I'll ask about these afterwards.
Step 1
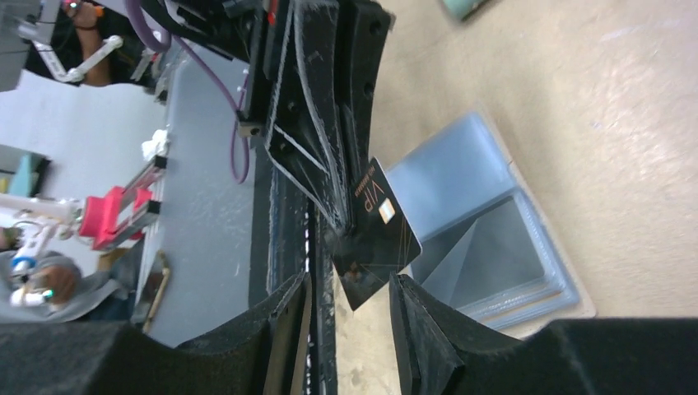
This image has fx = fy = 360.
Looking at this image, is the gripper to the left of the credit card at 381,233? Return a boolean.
True
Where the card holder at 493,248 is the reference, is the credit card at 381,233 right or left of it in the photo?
Left
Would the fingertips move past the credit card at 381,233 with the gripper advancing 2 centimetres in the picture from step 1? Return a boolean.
False
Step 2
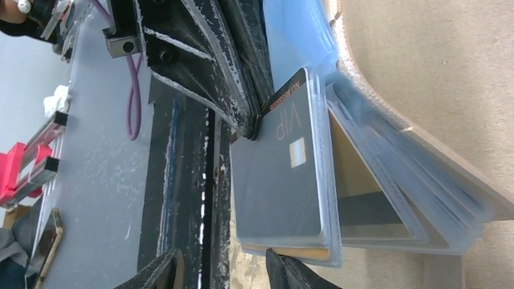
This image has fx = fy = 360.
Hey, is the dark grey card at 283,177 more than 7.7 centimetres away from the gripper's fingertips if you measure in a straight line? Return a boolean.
False
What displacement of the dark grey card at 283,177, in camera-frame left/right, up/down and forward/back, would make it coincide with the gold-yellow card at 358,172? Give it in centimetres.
2 centimetres to the right; 0 centimetres up; 2 centimetres back
